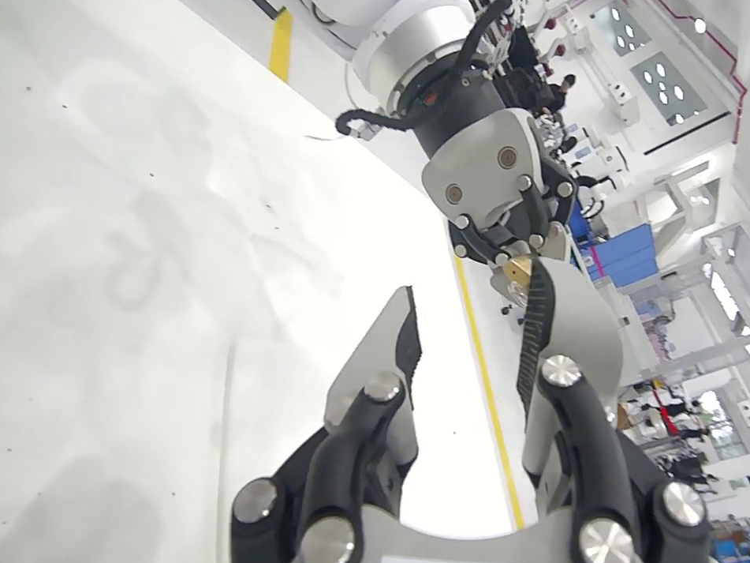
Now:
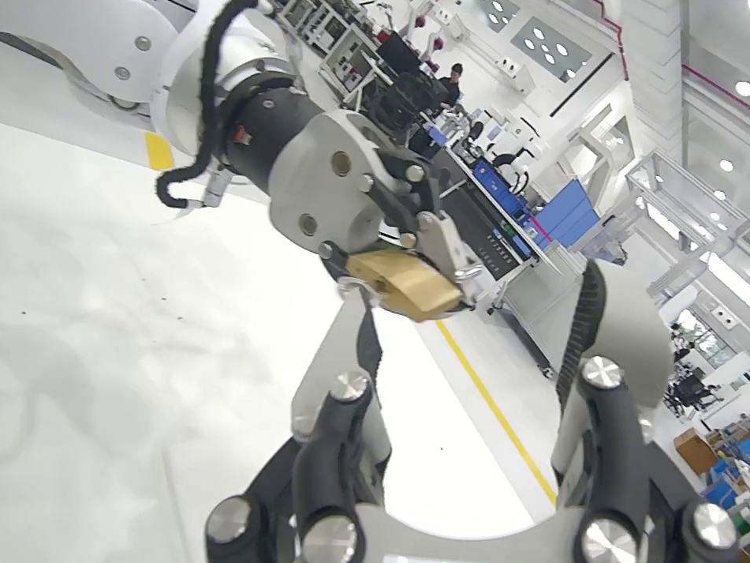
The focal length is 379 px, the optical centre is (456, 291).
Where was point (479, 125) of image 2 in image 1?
[572, 140]
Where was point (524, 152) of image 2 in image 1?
[608, 180]
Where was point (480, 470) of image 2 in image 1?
[484, 463]
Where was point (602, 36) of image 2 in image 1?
[725, 92]
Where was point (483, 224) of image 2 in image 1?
hidden
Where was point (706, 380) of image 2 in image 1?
[706, 468]
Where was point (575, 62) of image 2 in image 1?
[687, 109]
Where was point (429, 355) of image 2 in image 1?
[469, 341]
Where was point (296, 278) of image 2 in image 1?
[378, 226]
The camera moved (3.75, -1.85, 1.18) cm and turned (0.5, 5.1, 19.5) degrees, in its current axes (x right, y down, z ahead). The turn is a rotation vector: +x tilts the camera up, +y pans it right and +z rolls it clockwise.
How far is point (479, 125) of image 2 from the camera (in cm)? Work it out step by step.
Match in image 1: (572, 140)
Lens distortion: small
Corrected for the turn = (572, 140) rotated by (-0.5, -5.1, -19.5) degrees = (481, 122)
Parallax in y = 122 - 125 = -3 px, too small to triangulate
Depth by eye ~ 438.2 cm
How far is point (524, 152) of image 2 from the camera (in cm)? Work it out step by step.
Match in image 1: (608, 180)
Lens distortion: small
Corrected for the turn = (608, 180) rotated by (-0.5, -5.1, -19.5) degrees = (527, 149)
Parallax in x = 527 - 524 = 3 px, too small to triangulate
Depth by eye ~ 414.0 cm
